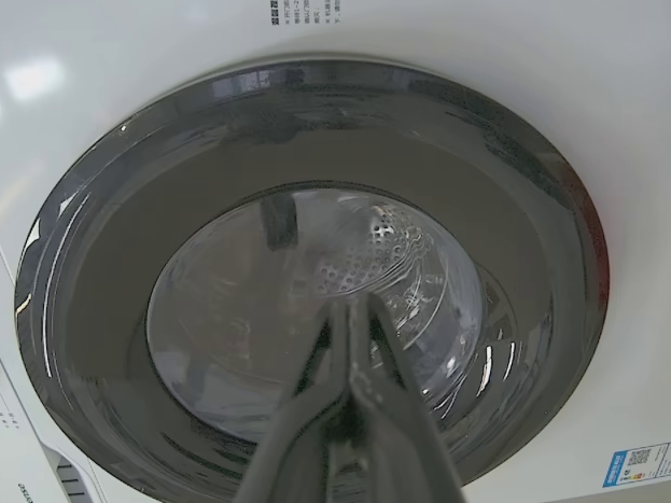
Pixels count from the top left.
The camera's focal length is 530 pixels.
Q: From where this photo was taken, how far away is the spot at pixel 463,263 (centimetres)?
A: 46.8 cm
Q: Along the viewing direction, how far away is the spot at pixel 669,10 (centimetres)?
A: 41.1 cm
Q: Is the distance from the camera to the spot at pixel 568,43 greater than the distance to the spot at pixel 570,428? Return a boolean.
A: false
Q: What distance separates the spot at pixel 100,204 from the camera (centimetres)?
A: 37.7 cm
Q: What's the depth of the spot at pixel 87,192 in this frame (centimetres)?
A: 37.0 cm
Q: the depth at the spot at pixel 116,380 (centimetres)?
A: 46.9 cm
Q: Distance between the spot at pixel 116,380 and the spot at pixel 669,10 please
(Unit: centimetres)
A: 55.2 cm
